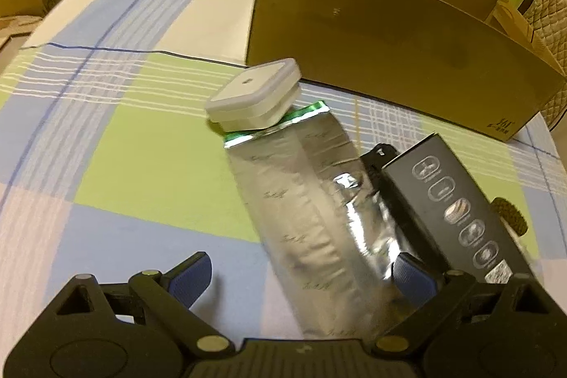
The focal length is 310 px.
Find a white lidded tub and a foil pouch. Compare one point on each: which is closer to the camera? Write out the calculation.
White lidded tub: at (255, 94), depth ≈ 20.0 cm
Foil pouch: at (307, 217), depth ≈ 17.8 cm
Depths: 17.8 < 20.0
Closer to the camera: foil pouch
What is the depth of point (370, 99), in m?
0.30
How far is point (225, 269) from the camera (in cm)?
18.5
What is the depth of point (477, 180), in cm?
28.7
